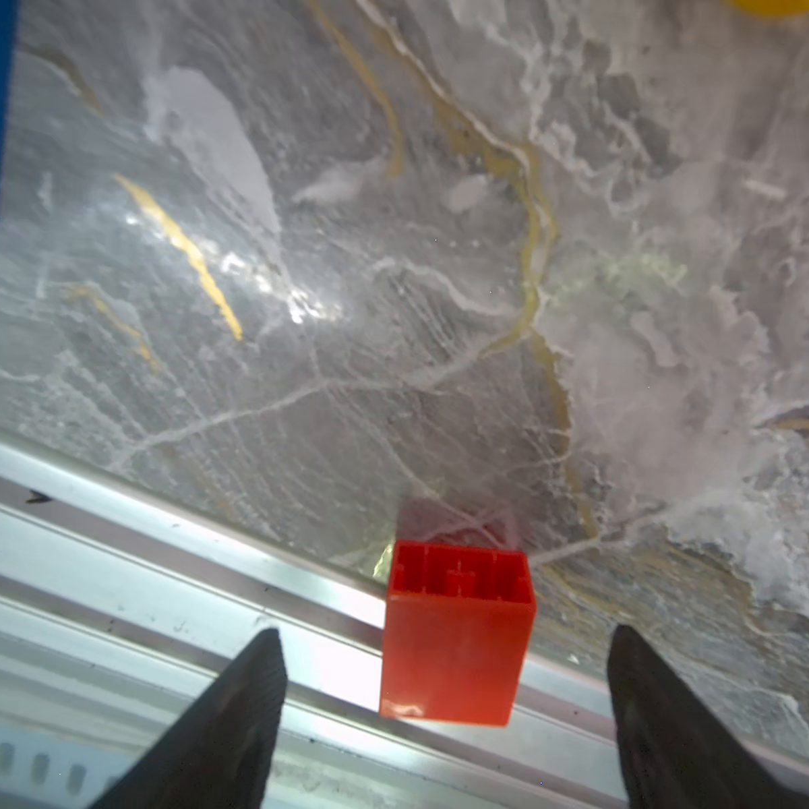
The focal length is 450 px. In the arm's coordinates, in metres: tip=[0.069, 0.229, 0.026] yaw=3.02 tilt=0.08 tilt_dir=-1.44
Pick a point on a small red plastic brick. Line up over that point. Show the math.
Small red plastic brick: pixel (456, 594)
Going straight down, the gripper lands at: (442, 640)
Error right in the image ~ 0.002 m
Error up in the image ~ 0.007 m
Image right, in the arm's axes = (cos(yaw), sin(yaw)) = (cos(3.02), sin(3.02)) = (-0.993, 0.121)
Image up, in the arm's axes = (-sin(yaw), cos(yaw)) = (-0.121, -0.993)
Move = error right * image right + error up * image up = 0.002 * (-0.993, 0.121) + 0.007 * (-0.121, -0.993) = (-0.003, -0.007) m
New position = tip + move = (0.069, 0.229) + (-0.003, -0.007) = (0.066, 0.222) m
Length of the move = sqrt((-0.003)**2 + (-0.007)**2) = 0.008 m
Lined up to begin with (within 0.02 m)? 0.008 < 0.02, so yes
